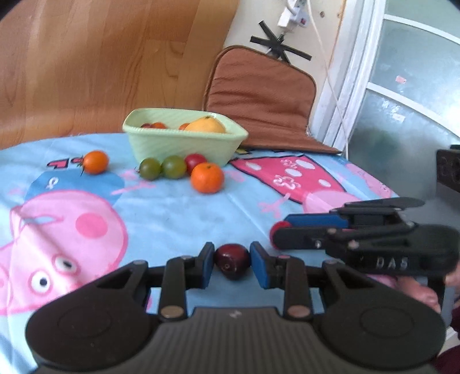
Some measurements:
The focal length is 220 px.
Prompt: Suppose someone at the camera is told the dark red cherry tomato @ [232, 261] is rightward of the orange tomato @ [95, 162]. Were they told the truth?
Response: Yes

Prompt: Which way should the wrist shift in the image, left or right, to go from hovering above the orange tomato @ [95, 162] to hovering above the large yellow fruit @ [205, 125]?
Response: Right

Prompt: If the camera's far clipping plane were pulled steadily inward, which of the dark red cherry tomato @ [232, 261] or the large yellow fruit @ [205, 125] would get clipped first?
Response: The large yellow fruit

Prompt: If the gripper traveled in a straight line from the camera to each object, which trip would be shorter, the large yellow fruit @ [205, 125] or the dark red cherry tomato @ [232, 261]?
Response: The dark red cherry tomato

